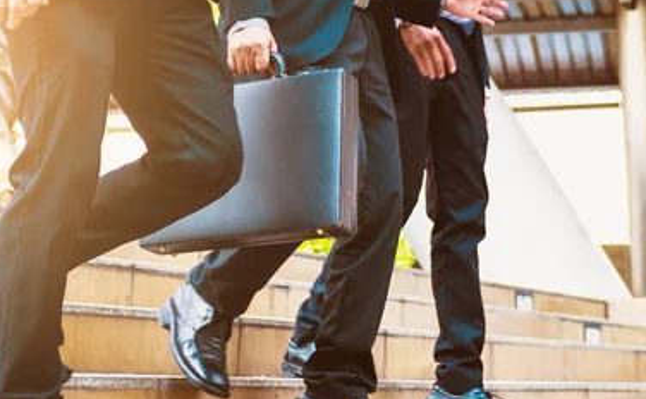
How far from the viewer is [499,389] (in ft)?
9.98

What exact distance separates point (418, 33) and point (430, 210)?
1.65 feet

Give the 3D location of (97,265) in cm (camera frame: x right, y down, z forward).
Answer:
(-72, 21, 296)

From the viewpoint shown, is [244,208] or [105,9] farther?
[244,208]

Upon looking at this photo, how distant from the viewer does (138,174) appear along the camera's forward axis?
5.78 ft

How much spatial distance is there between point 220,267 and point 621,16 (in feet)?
26.5

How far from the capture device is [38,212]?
1553mm

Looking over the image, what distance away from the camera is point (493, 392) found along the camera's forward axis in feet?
9.80

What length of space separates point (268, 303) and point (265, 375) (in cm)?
90

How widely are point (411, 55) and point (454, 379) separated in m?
0.86

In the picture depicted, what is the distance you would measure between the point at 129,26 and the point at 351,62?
0.61 m

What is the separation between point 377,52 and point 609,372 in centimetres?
286

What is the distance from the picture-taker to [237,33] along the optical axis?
204 cm

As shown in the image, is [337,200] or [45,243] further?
[337,200]

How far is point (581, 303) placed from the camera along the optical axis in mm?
6207

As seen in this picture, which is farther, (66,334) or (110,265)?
(110,265)

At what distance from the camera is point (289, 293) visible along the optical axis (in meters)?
3.65

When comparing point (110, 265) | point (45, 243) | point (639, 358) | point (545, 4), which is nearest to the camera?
point (45, 243)

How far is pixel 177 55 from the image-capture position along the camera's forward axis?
1.72 meters

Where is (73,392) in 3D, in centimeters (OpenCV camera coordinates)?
(-51, 39, 188)

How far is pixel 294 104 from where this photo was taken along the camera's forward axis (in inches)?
79.2

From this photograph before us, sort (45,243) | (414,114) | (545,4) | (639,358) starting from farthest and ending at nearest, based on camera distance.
(545,4) → (639,358) → (414,114) → (45,243)

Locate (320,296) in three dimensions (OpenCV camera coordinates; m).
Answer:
(-0.01, 0.27, 2.59)
